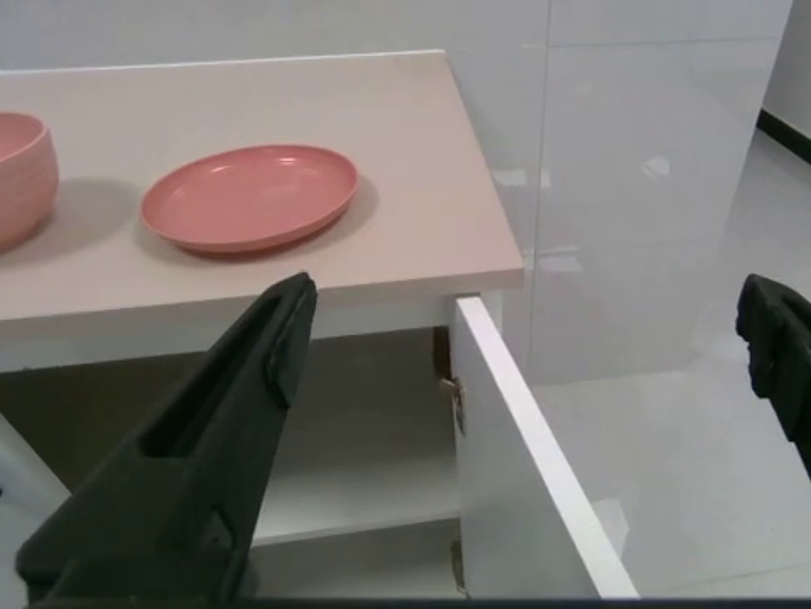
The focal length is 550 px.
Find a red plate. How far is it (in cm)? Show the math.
Pixel: (252, 197)
Opposite edges: (144, 198), (350, 198)
Span in pixels = 350 − 144 = 206 px
Actual span ≈ 15.9 cm
Distance = focal length × actual span ÷ span in pixels = 550 × 15.9 ÷ 206 = 42.5 cm
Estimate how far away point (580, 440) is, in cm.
112.6
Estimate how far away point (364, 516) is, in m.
0.614
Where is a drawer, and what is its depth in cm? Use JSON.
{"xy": [424, 493], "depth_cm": 63.2}
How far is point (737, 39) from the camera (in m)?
0.880
